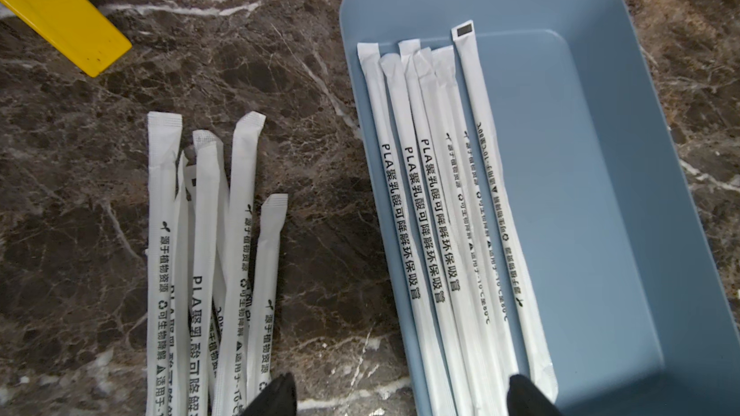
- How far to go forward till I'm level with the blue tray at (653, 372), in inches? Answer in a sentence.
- The remaining forward travel before the fingers are even with the blue tray at (653, 372) is 2.8 in.
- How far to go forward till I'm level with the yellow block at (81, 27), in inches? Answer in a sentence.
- The remaining forward travel before the fingers are even with the yellow block at (81, 27) is 5.1 in.
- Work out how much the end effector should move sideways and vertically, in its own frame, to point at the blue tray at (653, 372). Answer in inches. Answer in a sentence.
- In the gripper frame, pointing the fingers straight at the blue tray at (653, 372) calls for a shift of 6.7 in right and 3.4 in down.
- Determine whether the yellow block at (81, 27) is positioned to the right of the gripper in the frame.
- No.
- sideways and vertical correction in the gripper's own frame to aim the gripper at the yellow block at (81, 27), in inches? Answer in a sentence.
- Aligning the claw with the yellow block at (81, 27) in the gripper's own frame takes 6.8 in left and 4.0 in up.
